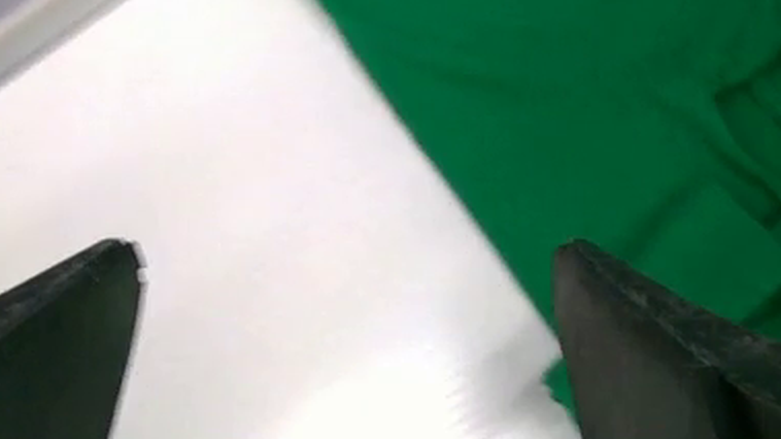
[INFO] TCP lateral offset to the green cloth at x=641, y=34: right 12.5 cm
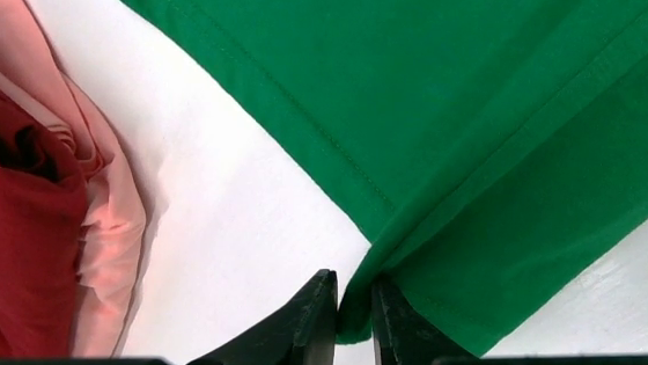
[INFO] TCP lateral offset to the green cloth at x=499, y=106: right 4.9 cm
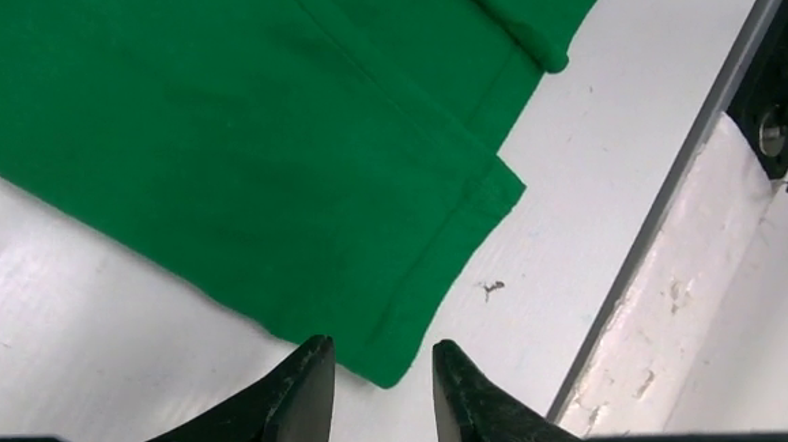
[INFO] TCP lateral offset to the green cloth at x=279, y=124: left 3.9 cm
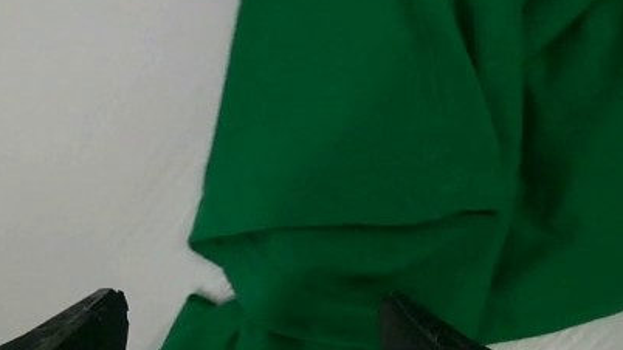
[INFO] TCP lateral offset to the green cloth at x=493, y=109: right 8.4 cm
